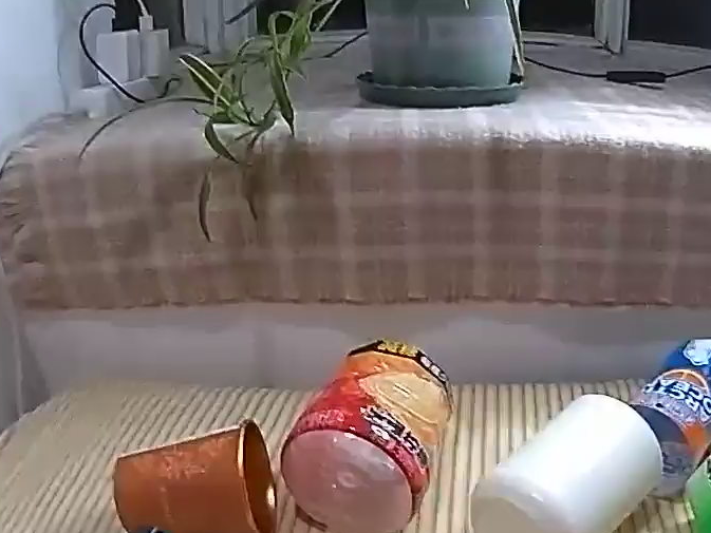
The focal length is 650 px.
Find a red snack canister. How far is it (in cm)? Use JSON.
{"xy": [362, 444], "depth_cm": 33.4}
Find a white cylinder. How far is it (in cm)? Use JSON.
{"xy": [574, 483], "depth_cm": 31.8}
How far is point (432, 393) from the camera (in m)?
0.392
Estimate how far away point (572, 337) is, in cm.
51.1
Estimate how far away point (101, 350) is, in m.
0.508
